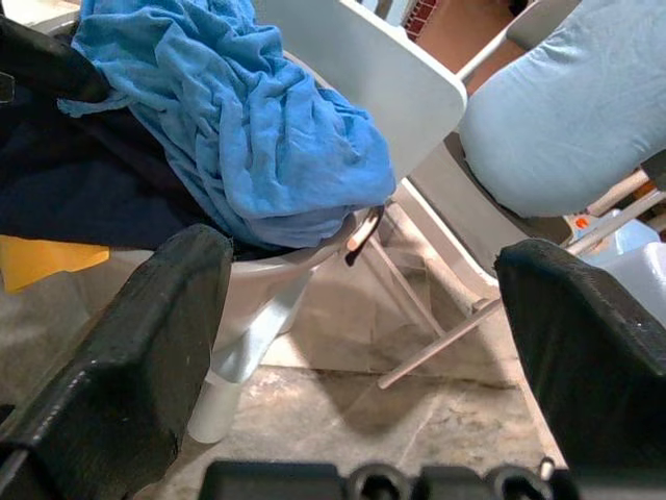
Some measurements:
> How far does the camera sit from the point at (65, 52)?
Looks like 23.7 cm.
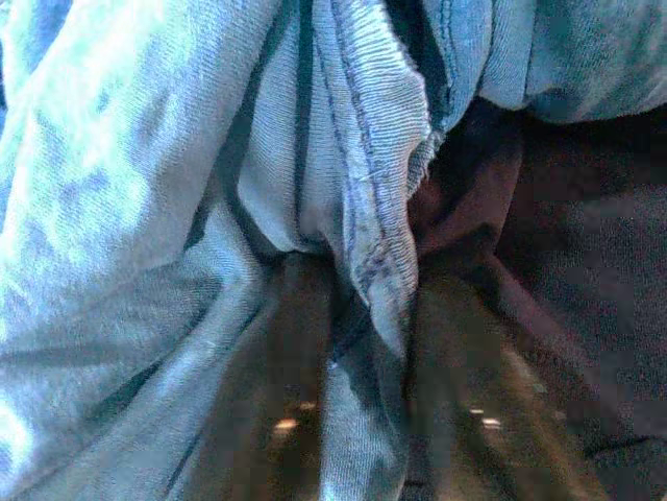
> How far does the camera sit from the point at (67, 372)?
Looks like 8.8 cm.
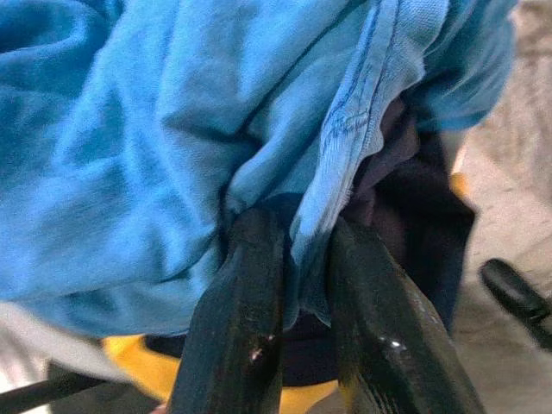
> How far does the camera sit from the point at (294, 32)?
Looks like 8.5 cm.
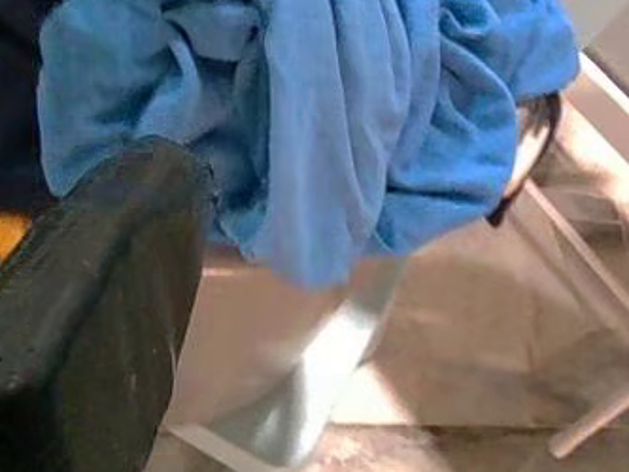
> How far does the camera sit from the point at (89, 299)?
Looks like 6.8 cm.
